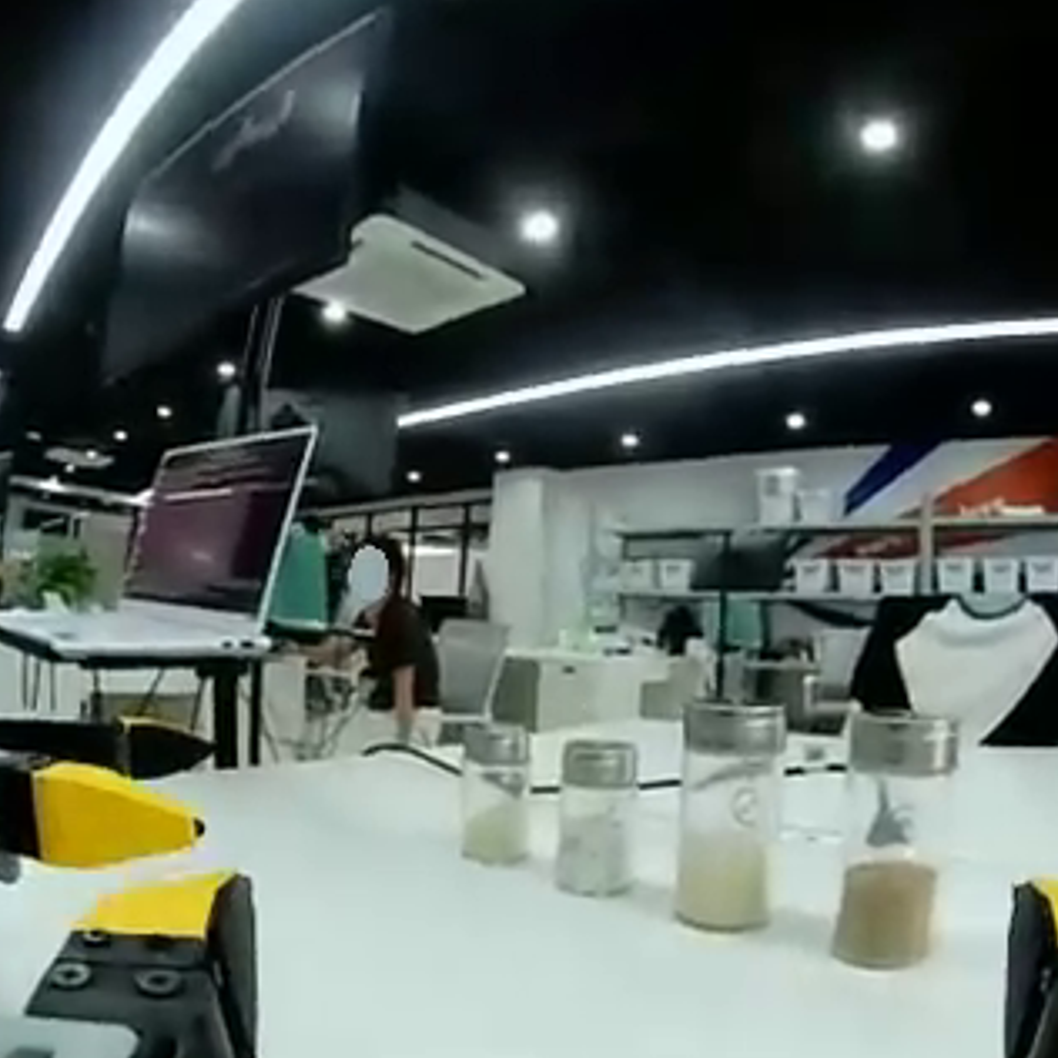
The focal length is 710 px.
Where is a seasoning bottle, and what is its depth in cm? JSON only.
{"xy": [731, 741], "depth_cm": 34.7}
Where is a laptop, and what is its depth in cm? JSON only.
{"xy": [219, 513], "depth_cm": 74.9}
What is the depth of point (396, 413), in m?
2.118
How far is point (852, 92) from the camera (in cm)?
221.7
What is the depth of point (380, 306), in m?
3.409
